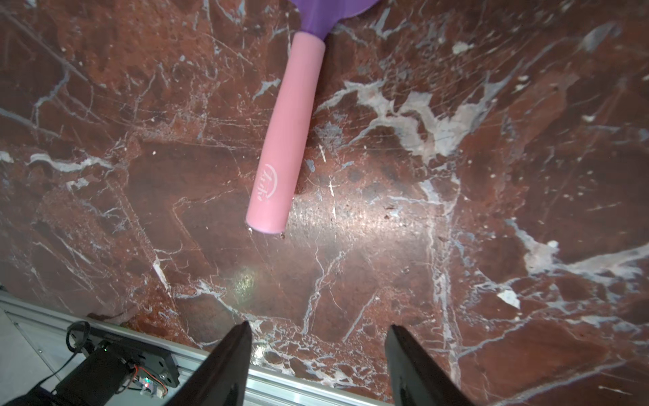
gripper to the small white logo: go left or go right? left
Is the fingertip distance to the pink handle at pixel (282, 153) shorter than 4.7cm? No.
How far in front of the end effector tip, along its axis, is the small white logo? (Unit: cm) 5.7
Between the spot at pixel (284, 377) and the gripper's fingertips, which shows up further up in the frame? The gripper's fingertips.
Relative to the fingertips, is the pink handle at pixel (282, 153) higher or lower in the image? Higher.
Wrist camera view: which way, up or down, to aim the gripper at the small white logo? up
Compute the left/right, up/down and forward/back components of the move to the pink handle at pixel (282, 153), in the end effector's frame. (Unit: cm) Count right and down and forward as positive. -2.0, -5.5, 6.1
